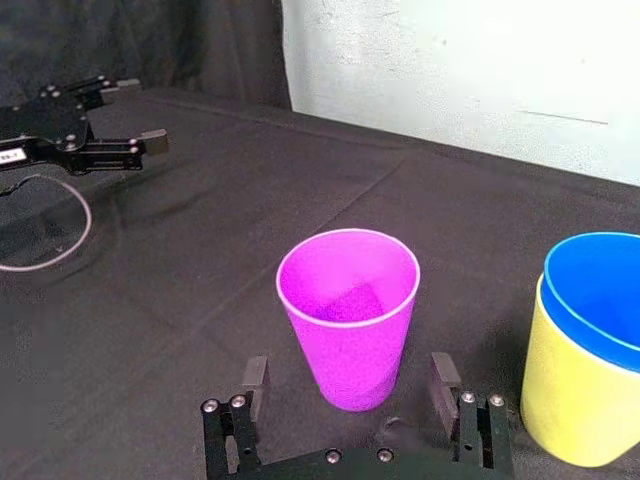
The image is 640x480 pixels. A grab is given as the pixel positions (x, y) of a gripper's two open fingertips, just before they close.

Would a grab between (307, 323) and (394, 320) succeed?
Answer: No

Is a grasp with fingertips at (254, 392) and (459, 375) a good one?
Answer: No

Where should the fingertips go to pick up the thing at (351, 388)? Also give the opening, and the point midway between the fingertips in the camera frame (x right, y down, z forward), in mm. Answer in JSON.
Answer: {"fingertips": [[264, 321], [438, 309]], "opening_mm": 85, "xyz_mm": [13, 34, 193]}

